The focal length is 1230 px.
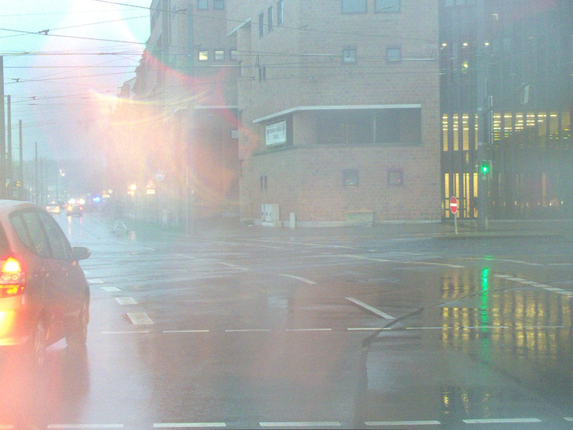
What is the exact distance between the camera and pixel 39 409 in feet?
31.1

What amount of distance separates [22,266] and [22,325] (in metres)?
0.45

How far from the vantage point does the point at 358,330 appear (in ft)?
46.4

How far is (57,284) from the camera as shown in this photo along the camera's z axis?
9621 millimetres

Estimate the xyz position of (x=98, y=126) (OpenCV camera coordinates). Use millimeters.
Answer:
(-1478, -688, 9662)

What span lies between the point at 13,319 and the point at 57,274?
0.48 metres

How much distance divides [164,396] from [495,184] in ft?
164

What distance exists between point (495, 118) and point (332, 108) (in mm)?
11479

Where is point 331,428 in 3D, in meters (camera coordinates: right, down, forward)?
(0.30, 1.40, 8.10)

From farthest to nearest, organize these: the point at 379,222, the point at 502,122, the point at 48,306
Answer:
the point at 379,222, the point at 502,122, the point at 48,306

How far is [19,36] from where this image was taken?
947cm

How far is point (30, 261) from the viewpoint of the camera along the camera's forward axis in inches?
376

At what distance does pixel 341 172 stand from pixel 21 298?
2264 inches

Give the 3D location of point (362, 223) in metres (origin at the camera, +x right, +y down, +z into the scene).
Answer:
(4.06, 0.45, 65.22)

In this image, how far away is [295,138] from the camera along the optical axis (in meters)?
70.6

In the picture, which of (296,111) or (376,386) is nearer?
(376,386)

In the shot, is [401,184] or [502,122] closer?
[502,122]

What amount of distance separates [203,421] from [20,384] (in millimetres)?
2011

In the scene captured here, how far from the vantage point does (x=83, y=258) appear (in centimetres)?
957

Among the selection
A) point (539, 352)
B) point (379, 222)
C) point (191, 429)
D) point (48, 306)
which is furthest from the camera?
point (379, 222)

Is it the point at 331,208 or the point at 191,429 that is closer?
the point at 191,429

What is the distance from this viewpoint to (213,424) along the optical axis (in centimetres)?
813

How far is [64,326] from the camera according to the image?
9.53 m
